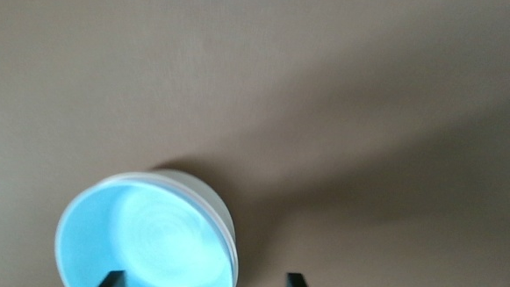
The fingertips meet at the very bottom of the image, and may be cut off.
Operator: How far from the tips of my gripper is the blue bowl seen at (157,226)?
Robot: 101 millimetres
